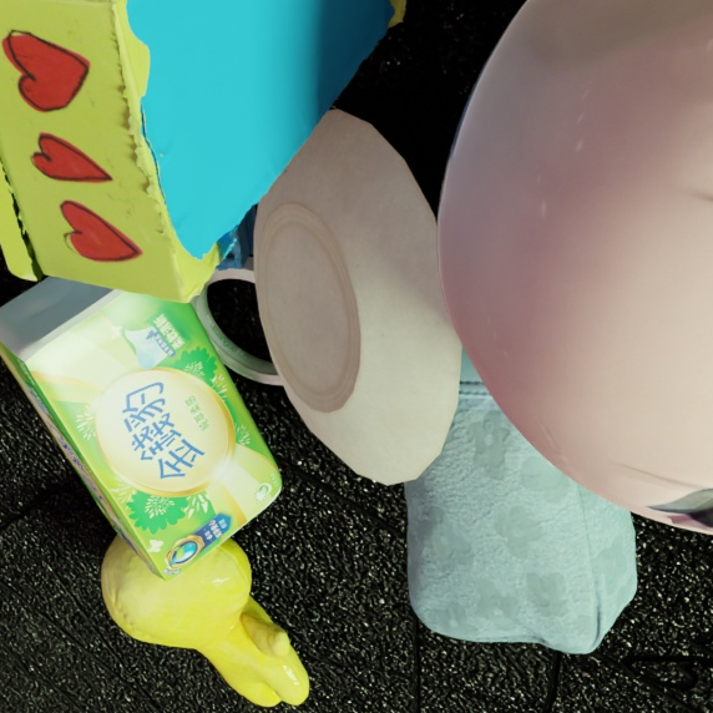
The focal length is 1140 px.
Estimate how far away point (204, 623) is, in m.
0.832
